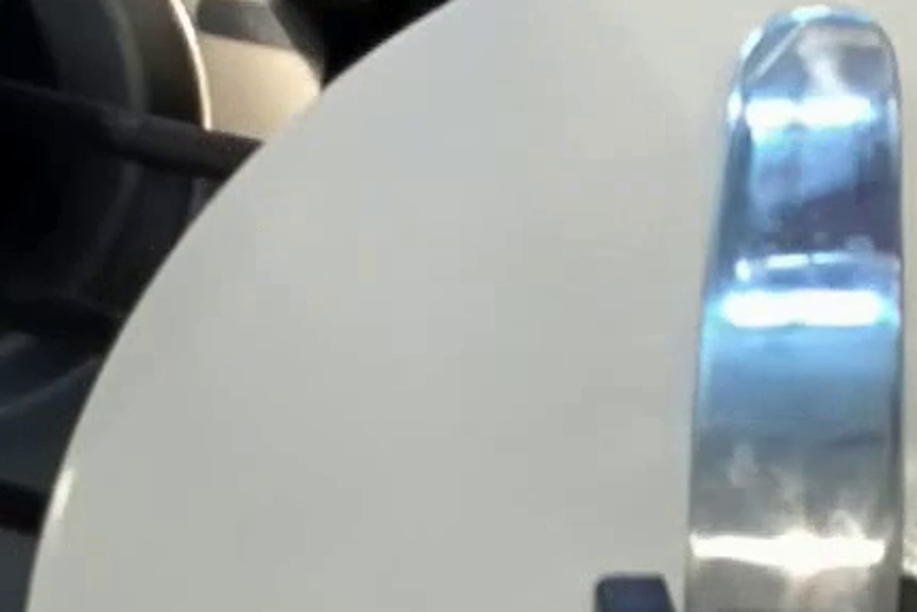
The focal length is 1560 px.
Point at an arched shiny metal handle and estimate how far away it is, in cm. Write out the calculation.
Location: (796, 455)
Endpoints: (694, 425), (898, 435)
Span in pixels = √((898 − 694)² + (435 − 425)²) = 204 px
Real span ≈ 2.1 cm
Depth = focal length × real span / span in pixels = 1560 × 2.1 / 204 = 16.1 cm
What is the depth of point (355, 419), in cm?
19.2
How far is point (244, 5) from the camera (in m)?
0.325
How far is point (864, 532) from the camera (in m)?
0.154
